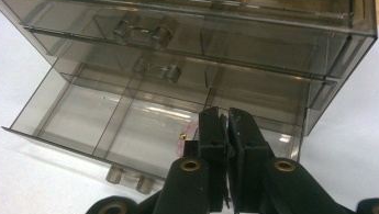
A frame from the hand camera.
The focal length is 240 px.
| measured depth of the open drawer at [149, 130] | 208 millimeters. |
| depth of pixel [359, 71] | 210 millimeters. |
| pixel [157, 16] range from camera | 137 millimeters. |
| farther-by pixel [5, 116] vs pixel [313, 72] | 106 millimeters. |
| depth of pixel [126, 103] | 225 millimeters. |
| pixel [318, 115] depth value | 158 millimeters. |
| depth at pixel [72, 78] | 247 millimeters. |
